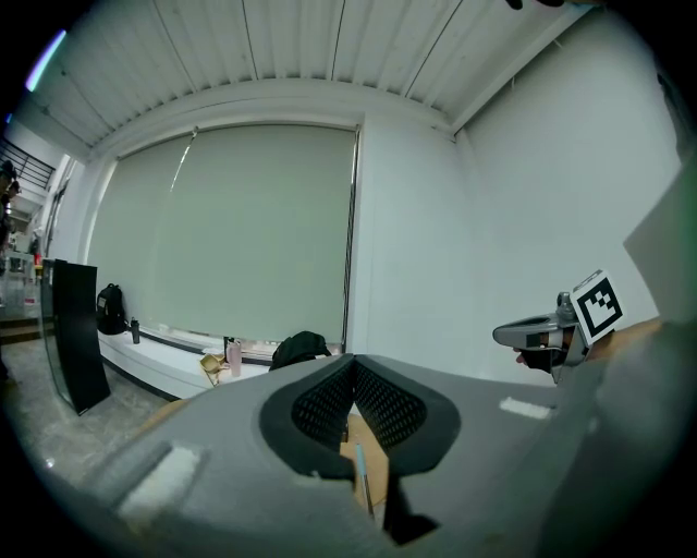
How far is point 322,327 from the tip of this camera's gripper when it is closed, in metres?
1.127

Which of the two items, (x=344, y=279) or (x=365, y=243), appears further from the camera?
(x=344, y=279)

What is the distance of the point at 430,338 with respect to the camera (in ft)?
3.483

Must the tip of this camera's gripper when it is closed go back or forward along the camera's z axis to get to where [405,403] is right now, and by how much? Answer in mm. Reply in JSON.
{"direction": "back", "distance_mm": 45}

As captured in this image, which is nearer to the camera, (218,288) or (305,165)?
(218,288)

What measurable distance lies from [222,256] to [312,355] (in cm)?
96.8

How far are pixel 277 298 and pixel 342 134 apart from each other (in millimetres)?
1561

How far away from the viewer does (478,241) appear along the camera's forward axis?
1.158 m

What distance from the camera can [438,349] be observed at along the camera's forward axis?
1.067 meters

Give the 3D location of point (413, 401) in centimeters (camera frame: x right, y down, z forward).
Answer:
(2.9, 5.7, 6.2)

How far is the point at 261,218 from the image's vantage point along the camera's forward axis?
111.8cm

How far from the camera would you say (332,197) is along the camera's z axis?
1.224 m

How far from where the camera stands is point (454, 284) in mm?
1120

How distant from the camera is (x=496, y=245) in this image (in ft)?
3.343

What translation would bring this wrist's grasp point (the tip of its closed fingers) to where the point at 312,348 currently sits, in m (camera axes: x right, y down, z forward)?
(-0.238, 0.378, 0.824)

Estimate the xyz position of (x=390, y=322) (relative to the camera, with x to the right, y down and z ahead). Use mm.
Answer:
(258, 292, 1022)

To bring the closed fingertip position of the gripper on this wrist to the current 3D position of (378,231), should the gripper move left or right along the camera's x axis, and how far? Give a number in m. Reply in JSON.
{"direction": "right", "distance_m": 0.176}

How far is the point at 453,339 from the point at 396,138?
1698 mm

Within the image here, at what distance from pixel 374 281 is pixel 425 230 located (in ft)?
1.779

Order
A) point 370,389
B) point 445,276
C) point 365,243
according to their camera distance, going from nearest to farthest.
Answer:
point 370,389 → point 365,243 → point 445,276

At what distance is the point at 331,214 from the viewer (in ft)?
3.997

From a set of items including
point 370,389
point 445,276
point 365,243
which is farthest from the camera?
point 445,276

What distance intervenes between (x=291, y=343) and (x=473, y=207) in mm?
1786

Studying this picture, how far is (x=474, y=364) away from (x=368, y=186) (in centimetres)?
161.1

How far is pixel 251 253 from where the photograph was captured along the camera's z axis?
1.096 metres

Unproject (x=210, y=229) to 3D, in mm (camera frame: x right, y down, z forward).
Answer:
(-1090, -370, 1038)
